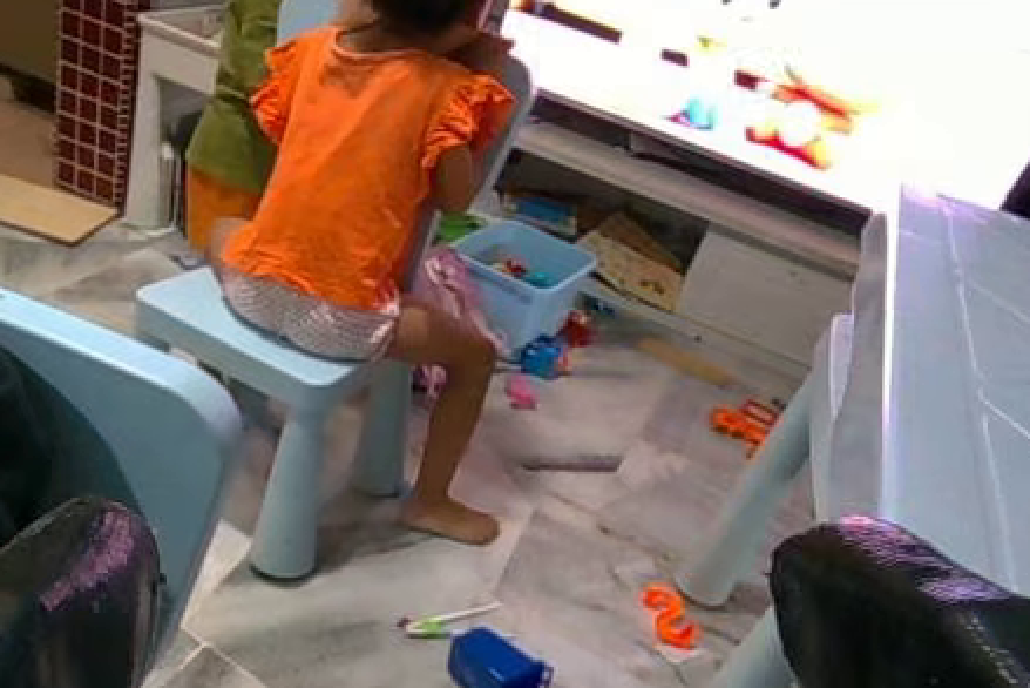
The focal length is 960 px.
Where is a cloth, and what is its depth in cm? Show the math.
Position in the image: (360, 123)
Edge pixels: (317, 295), (400, 52)
Size in the image = √((400 − 317)² + (295 − 52)²) = 257 px
Physical size ≈ 28.5 cm
Distance = focal length × physical size ÷ size in the image = 960 × 28.5 ÷ 257 = 106.5 cm
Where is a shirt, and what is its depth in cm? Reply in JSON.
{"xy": [245, 41], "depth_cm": 145.2}
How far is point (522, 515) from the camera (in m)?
1.458
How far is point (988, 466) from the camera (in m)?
0.355
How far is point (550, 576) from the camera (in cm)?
136.0
